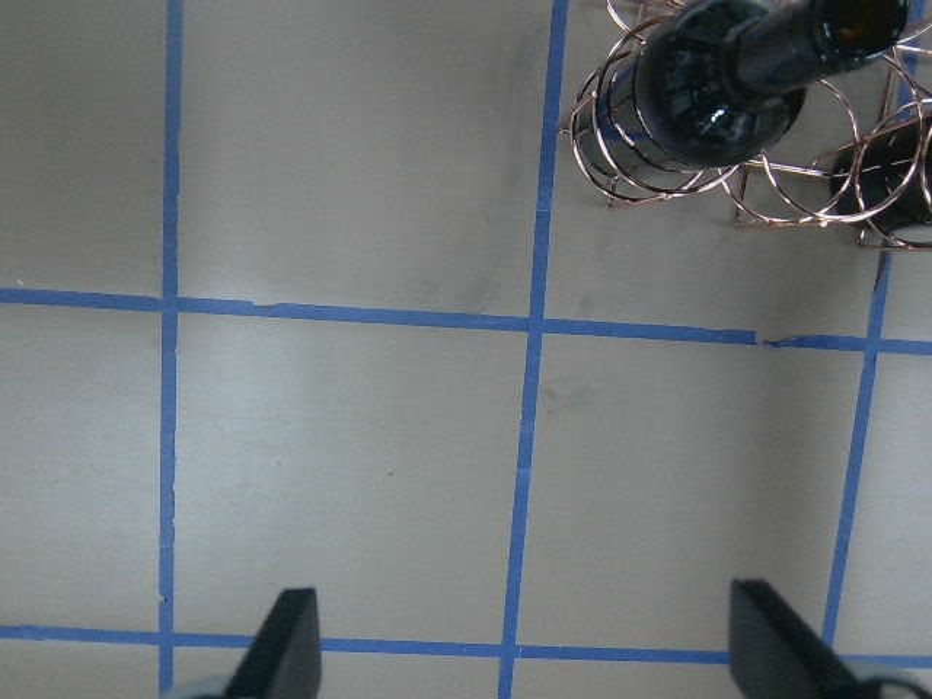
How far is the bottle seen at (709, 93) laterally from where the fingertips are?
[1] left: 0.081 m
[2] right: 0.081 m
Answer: 2
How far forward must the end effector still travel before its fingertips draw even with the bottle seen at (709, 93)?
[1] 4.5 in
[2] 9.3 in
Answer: 1
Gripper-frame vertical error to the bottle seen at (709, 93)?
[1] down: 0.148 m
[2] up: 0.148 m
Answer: 2
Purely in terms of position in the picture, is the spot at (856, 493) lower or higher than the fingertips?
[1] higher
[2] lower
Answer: 1
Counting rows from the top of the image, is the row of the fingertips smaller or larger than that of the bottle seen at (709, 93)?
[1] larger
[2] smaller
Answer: 1
